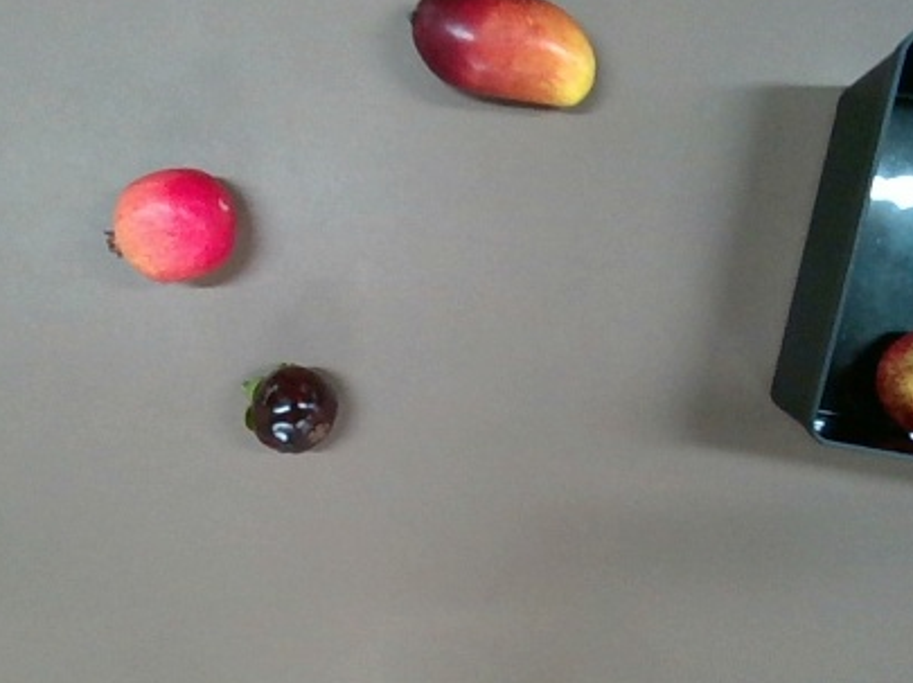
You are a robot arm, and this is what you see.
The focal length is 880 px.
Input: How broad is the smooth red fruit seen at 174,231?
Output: I'd say 7.7 cm.
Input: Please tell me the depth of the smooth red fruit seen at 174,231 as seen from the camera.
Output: About 55.6 cm from the camera.
